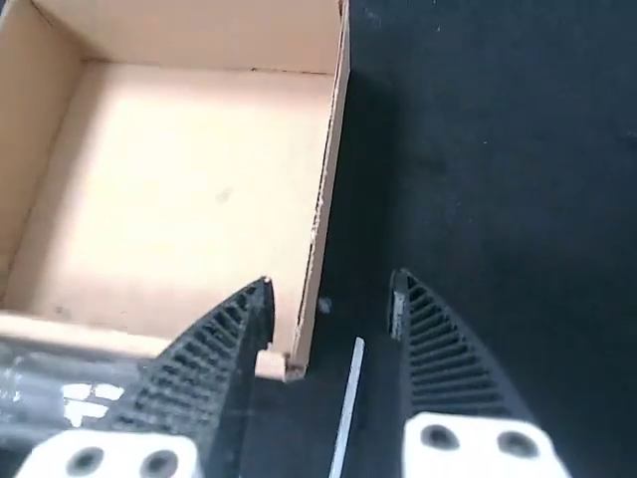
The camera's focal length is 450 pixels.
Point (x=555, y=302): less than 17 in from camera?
yes
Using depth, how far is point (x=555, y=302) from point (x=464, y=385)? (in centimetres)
around 13.6 cm
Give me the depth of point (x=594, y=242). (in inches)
around 8.3 in
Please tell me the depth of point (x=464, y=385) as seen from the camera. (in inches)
around 3.6 in
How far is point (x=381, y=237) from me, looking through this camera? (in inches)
around 8.8 in
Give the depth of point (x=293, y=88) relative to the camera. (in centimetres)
around 26.0 cm
